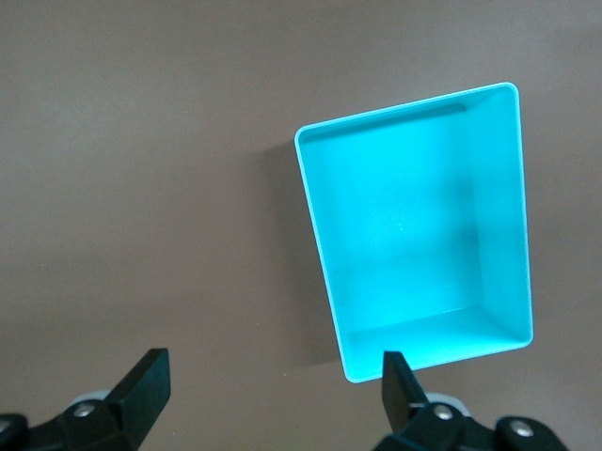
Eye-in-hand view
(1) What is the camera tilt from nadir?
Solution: ~14 degrees
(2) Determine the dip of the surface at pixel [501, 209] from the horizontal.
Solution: ~85 degrees
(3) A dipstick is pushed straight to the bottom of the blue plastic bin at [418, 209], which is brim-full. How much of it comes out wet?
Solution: ~9.9 cm
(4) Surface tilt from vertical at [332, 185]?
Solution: ~90 degrees
